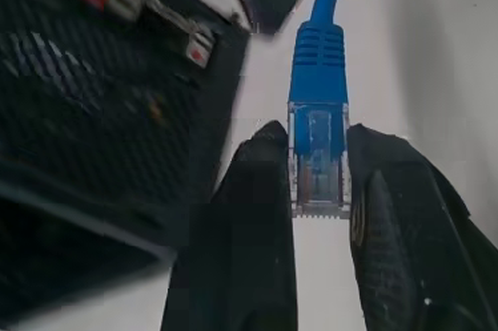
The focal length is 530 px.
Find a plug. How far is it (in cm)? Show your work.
Location: (320, 177)
Edge pixels: (315, 22), (321, 215)
Apparent size = √((321 − 315)² + (215 − 22)²) = 193 px
Real size ≈ 3.7 cm
Depth = focal length × real size ÷ apparent size = 530 × 3.7 ÷ 193 = 10.2 cm
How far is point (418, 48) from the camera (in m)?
0.233
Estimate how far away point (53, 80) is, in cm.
28.3
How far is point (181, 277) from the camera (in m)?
0.063
